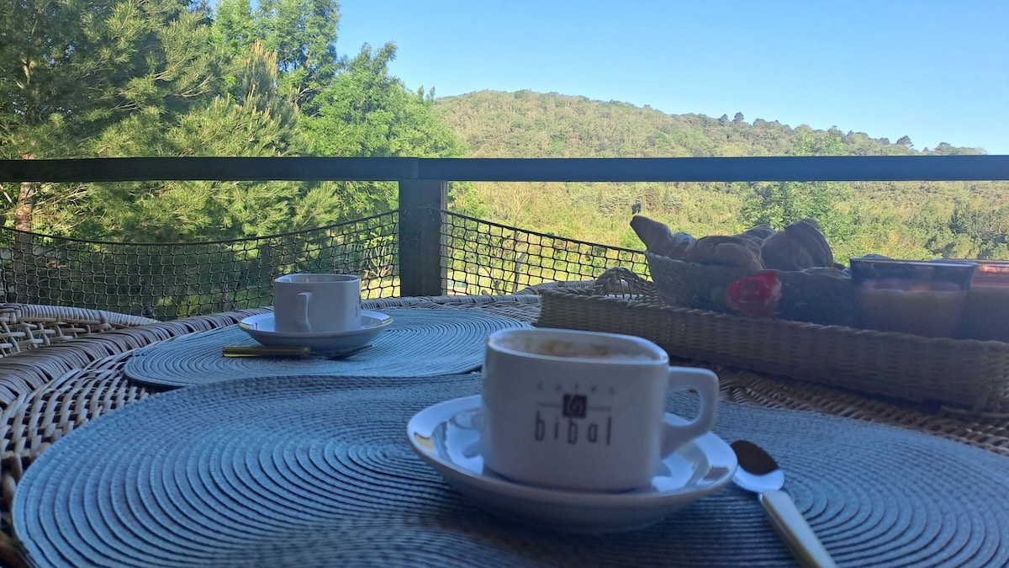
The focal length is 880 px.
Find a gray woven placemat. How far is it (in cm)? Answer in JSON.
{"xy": [383, 358], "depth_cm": 68.0}
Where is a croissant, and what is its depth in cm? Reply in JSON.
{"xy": [661, 237], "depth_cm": 75.5}
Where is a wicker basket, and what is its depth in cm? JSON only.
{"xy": [794, 289], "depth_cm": 63.9}
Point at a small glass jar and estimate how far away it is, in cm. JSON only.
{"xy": [911, 295], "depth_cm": 58.1}
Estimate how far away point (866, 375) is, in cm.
58.6
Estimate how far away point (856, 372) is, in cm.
58.9
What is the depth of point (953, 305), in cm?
57.9
